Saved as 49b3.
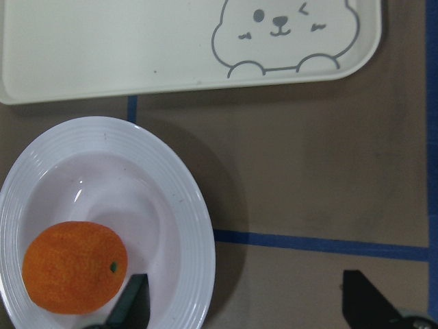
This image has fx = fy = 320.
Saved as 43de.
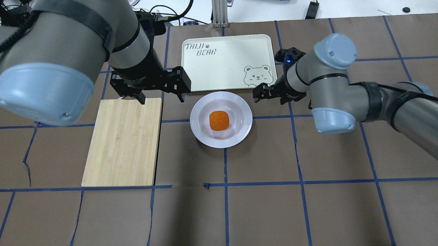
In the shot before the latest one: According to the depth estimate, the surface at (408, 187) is 0.220 m from the camera.
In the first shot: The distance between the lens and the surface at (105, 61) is 0.302 m.
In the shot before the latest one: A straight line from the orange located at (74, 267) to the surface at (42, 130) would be 0.165 m long.
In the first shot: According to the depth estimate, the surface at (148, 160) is 0.252 m from the camera.
